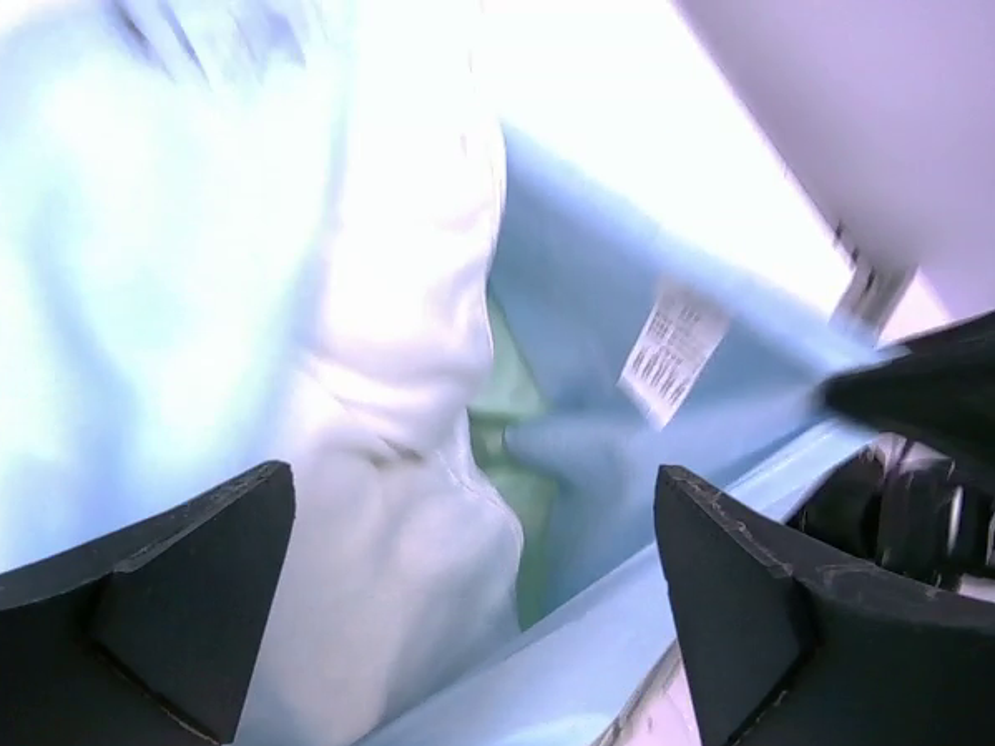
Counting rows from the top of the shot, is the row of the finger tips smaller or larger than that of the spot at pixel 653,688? The row number is smaller for the finger tips.
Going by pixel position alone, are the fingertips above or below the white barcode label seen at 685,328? The fingertips appear below the white barcode label seen at 685,328 in the image.
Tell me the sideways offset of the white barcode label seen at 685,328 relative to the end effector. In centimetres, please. It comes to 7.3 centimetres right.
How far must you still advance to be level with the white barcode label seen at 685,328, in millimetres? That'd be 87 millimetres.
